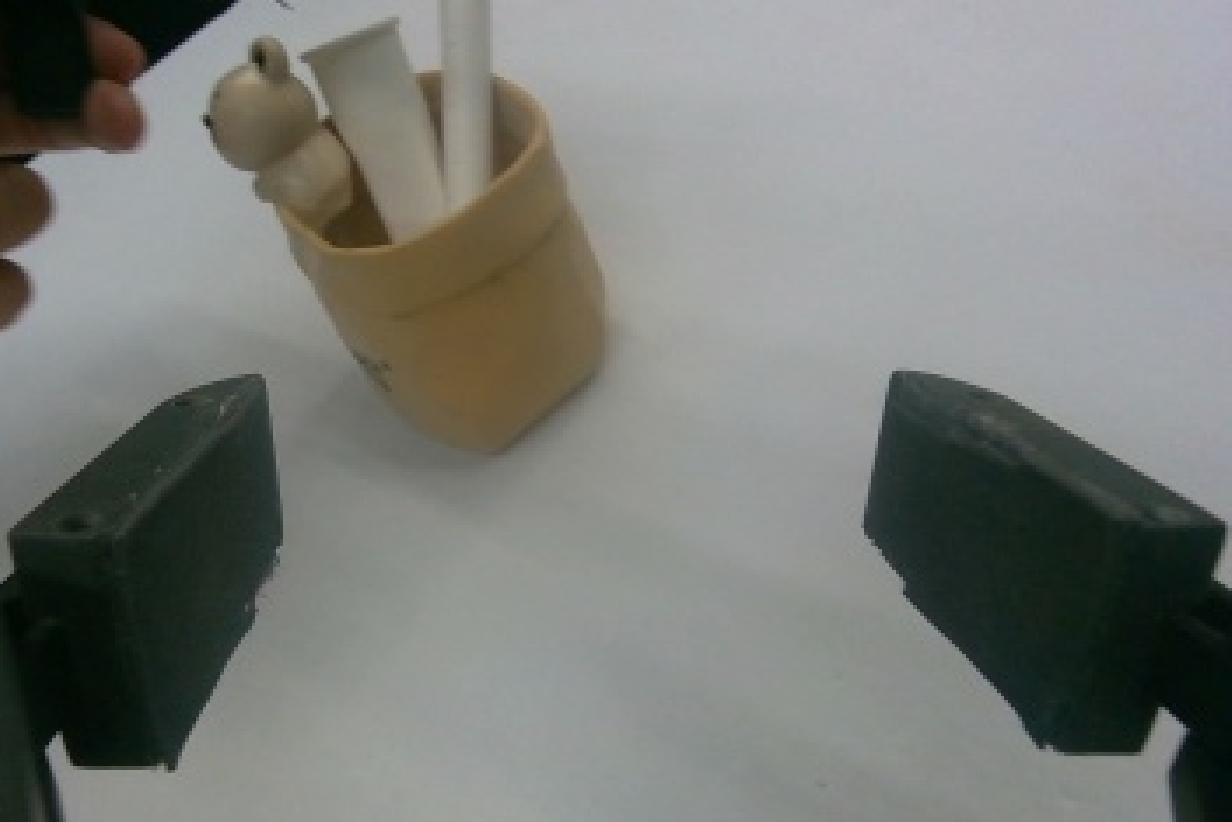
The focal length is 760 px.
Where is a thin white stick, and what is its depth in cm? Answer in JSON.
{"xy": [467, 96], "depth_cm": 18.5}
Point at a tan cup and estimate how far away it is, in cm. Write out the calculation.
Position in the image: (467, 306)
Edge pixels: (354, 352), (579, 217)
Size in the image = √((579 - 354)² + (352 - 217)²) = 262 px
Actual size ≈ 6.6 cm
Depth = focal length · actual size / size in the image = 760 · 6.6 / 262 = 19.1 cm
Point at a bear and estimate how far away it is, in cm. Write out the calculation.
Position in the image: (271, 138)
Edge pixels: (235, 166), (316, 117)
Size in the image = √((316 - 235)² + (166 - 117)²) = 95 px
Actual size ≈ 2.3 cm
Depth = focal length · actual size / size in the image = 760 · 2.3 / 95 = 18.4 cm
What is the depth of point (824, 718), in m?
0.151
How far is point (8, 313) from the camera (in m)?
0.190
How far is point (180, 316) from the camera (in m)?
0.307
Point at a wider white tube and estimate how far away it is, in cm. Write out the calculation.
Position in the image: (365, 75)
Edge pixels: (351, 148), (426, 111)
Size in the image = √((426 - 351)² + (148 - 111)²) = 84 px
Actual size ≈ 2.1 cm
Depth = focal length · actual size / size in the image = 760 · 2.1 / 84 = 19.0 cm
